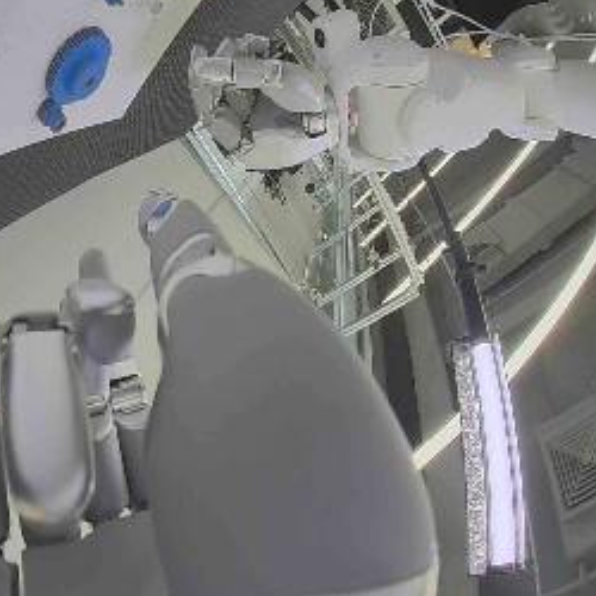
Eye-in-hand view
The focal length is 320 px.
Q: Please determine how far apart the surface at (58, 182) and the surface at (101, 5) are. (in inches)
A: About 10.0 inches
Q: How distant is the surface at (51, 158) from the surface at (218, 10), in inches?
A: About 10.4 inches
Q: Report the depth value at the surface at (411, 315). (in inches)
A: About 105.4 inches
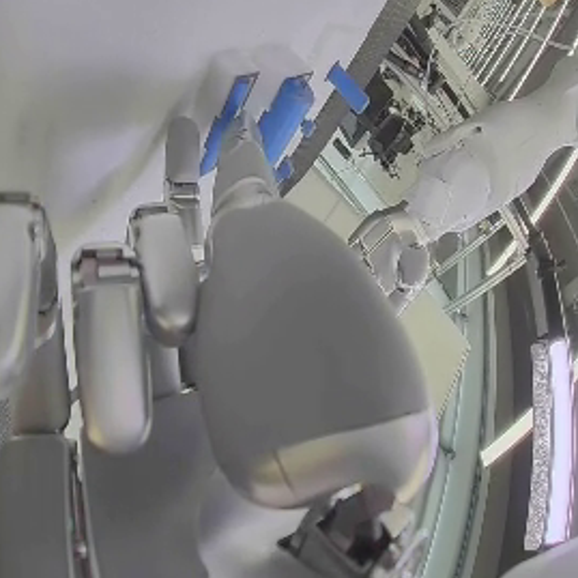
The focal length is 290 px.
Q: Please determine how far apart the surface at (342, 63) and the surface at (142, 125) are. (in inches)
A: About 10.0 inches
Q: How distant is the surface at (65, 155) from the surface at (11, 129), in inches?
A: About 0.9 inches
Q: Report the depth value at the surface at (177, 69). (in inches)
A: About 3.4 inches
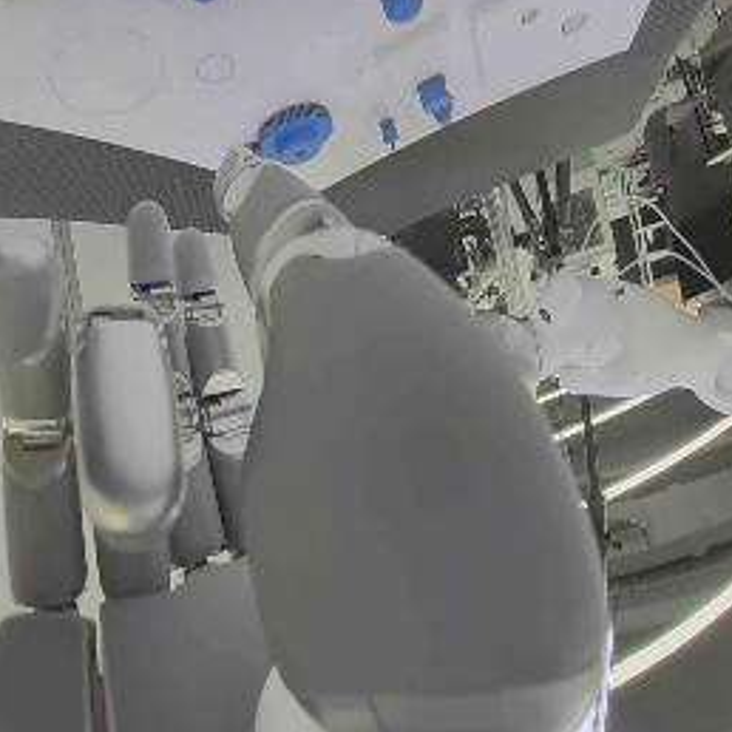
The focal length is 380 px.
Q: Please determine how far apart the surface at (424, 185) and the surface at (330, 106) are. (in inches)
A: About 12.8 inches
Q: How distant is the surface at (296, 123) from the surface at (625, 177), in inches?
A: About 124.8 inches
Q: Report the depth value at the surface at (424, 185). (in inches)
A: About 22.8 inches
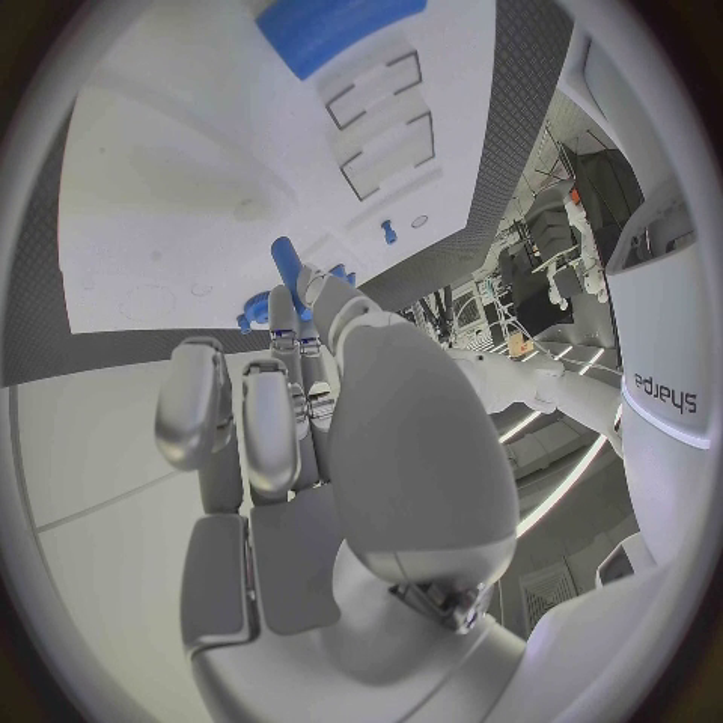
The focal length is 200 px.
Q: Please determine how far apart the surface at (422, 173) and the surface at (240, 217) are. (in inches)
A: About 6.6 inches
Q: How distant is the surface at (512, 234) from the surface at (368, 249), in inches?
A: About 88.1 inches
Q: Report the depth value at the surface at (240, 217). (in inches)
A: About 5.3 inches
